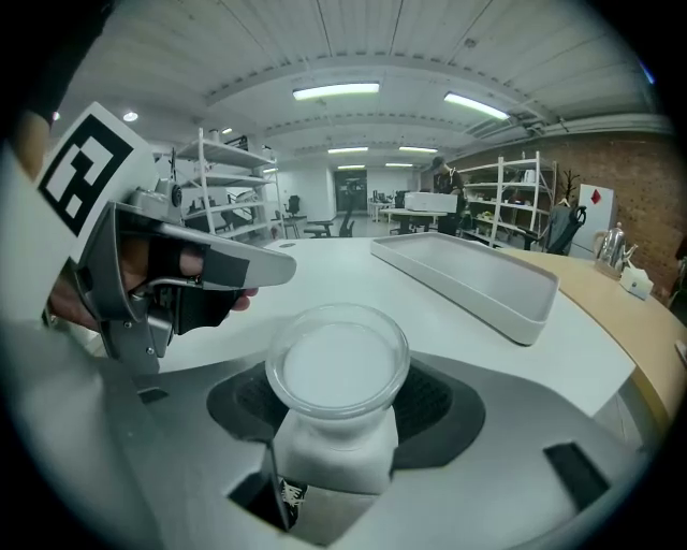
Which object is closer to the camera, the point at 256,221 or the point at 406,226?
the point at 406,226

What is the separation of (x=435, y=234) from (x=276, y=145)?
18.201 ft

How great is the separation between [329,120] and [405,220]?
305.2cm

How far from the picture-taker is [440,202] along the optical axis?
192.2cm

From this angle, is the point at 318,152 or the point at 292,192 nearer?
the point at 318,152

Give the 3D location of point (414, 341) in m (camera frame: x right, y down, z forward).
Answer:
(0.078, 0.076, 0.161)

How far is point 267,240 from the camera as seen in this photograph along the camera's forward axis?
3.562 meters

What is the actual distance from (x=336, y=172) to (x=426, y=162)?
358.1cm

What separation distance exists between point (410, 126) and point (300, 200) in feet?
15.299

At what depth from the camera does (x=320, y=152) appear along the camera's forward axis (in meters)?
4.682

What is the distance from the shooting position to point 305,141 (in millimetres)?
4020

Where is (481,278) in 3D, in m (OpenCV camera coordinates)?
(0.274, 0.015, 0.265)

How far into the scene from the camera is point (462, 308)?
194mm

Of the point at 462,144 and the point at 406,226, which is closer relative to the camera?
the point at 406,226

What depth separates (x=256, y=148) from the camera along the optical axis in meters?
2.873

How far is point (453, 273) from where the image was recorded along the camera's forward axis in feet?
1.001

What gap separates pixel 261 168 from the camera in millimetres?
2933
